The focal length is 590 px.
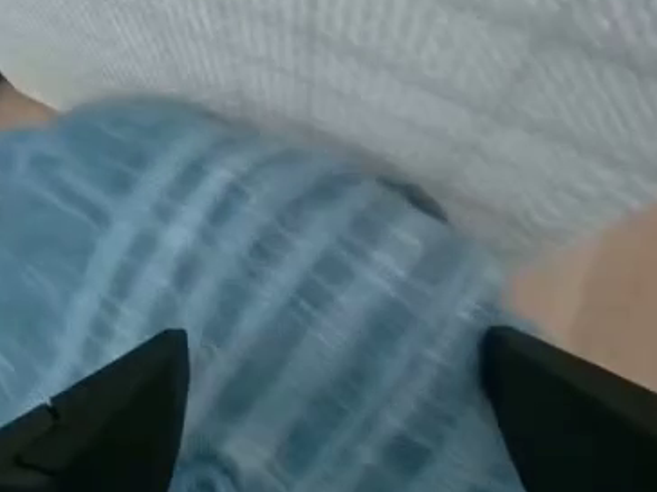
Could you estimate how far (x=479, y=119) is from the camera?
0.134 metres

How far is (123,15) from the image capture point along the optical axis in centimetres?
15.9

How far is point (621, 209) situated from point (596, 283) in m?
0.121

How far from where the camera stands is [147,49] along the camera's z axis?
174 millimetres

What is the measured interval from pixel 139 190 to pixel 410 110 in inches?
2.62

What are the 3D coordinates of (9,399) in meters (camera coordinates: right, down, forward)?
(-0.078, 0.038, 0.137)

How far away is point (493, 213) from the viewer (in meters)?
0.175

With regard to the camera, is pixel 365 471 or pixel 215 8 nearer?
pixel 365 471

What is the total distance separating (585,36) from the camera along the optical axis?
100 millimetres

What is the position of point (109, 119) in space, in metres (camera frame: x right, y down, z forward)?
(-0.056, -0.032, 0.144)

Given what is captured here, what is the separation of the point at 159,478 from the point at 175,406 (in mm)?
11

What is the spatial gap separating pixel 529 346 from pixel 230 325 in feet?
0.174

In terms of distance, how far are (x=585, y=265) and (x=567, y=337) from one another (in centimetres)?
3.3

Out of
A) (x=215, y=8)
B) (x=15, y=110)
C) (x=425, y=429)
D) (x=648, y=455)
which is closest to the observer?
(x=648, y=455)

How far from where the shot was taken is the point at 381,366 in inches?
4.08

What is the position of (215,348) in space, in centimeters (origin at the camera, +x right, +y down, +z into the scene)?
(-2.2, 2.0, 11.1)

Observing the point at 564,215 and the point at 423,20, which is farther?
the point at 564,215

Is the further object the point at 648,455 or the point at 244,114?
the point at 244,114

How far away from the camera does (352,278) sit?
4.21 inches

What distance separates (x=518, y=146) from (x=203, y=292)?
0.079 metres

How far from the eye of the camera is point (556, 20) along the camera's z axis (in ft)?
0.324

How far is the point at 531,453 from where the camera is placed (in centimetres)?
9.3

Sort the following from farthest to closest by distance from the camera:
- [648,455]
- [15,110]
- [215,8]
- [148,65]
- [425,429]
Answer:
[15,110] → [148,65] → [215,8] → [425,429] → [648,455]
